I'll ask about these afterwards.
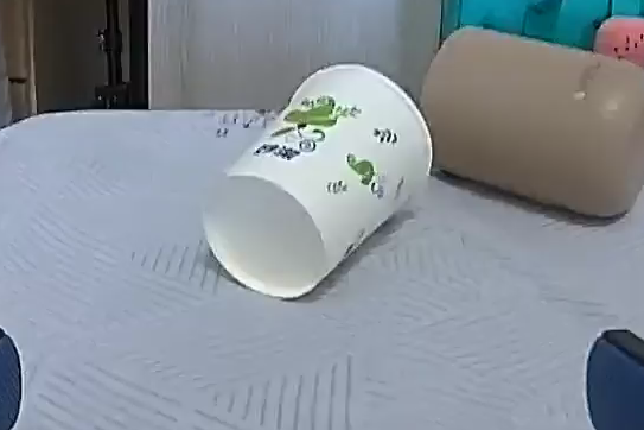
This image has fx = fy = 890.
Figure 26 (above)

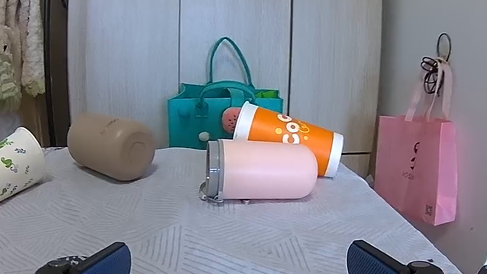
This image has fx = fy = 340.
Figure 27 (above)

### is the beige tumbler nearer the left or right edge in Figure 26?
right

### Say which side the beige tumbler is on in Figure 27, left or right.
left

